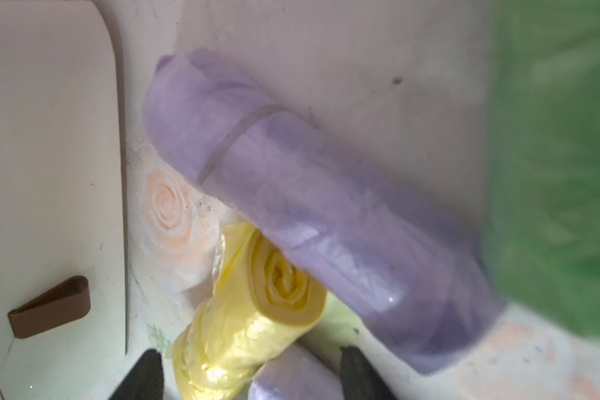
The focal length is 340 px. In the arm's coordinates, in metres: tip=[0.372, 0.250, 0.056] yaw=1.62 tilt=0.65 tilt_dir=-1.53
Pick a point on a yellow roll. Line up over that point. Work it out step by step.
Yellow roll: pixel (267, 303)
Spot straight below the gripper: (290, 313)
Offset right in the picture ≈ -0.007 m
Offset up in the picture ≈ 0.002 m
Picture right, in the arm's axes = (cos(yaw), sin(yaw)) = (cos(1.62), sin(1.62)) = (-0.049, 0.999)
Picture up, in the arm's axes = (-sin(yaw), cos(yaw)) = (-0.999, -0.049)
Move = offset right × picture right + offset up × picture up = -0.007 × (-0.049, 0.999) + 0.002 × (-0.999, -0.049) = (-0.002, -0.007) m
Target = tip + move = (0.372, 0.250) + (-0.002, -0.007) = (0.370, 0.243) m
Distance to move = √((-0.002)² + (-0.007)²) = 0.007 m
Lined up before moving (within 0.02 m)? 0.007 < 0.02, so yes
